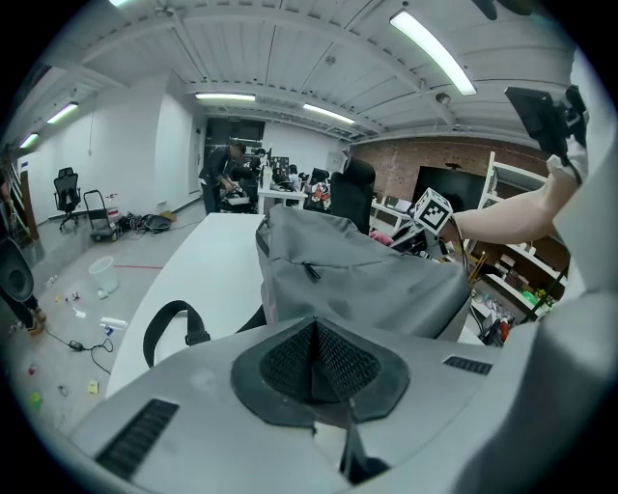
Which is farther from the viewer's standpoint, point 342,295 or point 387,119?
point 387,119

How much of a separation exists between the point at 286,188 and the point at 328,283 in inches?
71.80

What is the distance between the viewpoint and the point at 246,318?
0.644 ft

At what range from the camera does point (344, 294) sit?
0.603 feet

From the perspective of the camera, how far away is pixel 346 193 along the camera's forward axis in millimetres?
800

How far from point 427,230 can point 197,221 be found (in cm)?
326.4

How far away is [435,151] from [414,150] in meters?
0.537

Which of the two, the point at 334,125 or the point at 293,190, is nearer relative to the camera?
the point at 293,190

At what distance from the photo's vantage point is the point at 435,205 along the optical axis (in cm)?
25.2

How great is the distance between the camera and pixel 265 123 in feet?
11.830

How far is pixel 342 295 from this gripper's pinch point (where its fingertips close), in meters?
0.079

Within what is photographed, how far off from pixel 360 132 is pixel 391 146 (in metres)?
1.176

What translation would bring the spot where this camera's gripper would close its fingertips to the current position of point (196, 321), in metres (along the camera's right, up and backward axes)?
(-0.165, -0.048, -0.045)

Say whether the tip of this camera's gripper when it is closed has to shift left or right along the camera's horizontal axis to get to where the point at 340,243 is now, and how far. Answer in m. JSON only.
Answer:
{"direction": "right", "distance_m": 0.058}

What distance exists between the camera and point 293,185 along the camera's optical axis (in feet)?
5.796

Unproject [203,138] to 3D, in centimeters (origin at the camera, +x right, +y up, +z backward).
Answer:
(-330.3, 329.7, -318.9)

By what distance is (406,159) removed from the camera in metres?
2.756

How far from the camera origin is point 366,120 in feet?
9.664

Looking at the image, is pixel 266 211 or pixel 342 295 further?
pixel 266 211

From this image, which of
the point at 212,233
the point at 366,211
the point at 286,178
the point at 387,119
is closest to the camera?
the point at 212,233

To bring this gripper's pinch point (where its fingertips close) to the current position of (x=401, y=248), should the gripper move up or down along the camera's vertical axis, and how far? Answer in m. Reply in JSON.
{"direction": "up", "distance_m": 0.051}

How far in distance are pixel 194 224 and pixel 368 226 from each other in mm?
2853

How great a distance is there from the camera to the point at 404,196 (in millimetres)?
2913

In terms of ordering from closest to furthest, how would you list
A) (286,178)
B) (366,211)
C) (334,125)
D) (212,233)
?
1. (212,233)
2. (366,211)
3. (286,178)
4. (334,125)

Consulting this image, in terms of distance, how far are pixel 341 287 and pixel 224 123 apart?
5638 millimetres

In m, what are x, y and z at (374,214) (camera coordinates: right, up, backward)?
(1.638, 0.875, -3.697)

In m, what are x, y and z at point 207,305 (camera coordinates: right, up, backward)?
(-0.171, -0.094, -0.198)
